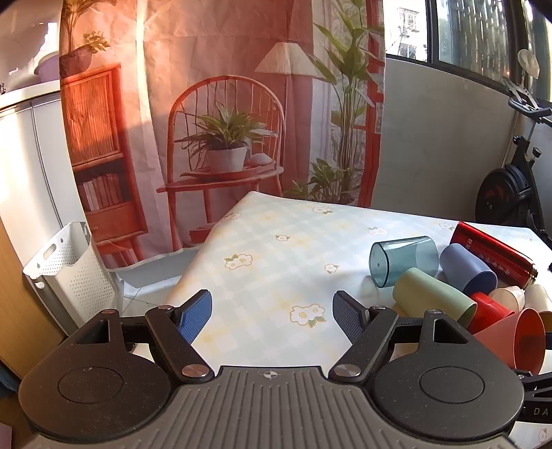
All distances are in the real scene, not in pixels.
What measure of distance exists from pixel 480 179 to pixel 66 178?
2.085 meters

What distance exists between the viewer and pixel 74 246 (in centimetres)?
81.0

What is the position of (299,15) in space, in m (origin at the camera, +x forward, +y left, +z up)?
(0.619, -0.090, 0.723)

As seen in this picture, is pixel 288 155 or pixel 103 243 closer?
pixel 103 243

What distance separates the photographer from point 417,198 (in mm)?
1350

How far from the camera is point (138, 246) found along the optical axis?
792 millimetres

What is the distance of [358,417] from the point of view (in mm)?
43

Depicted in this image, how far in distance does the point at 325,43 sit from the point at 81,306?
3.949 ft

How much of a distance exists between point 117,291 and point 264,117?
2.805ft

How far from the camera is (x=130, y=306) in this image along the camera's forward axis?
3.001 ft

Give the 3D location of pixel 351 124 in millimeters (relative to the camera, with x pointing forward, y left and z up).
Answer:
(914, -309, 431)

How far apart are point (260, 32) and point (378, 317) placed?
840 mm

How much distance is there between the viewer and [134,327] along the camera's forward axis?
0.277ft

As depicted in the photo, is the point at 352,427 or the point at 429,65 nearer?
the point at 352,427

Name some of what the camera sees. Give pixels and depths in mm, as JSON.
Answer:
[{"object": "white basket", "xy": [66, 273], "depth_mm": 582}]

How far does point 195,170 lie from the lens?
0.774 metres

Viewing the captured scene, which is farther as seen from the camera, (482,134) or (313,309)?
(482,134)

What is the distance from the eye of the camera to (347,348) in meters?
0.251
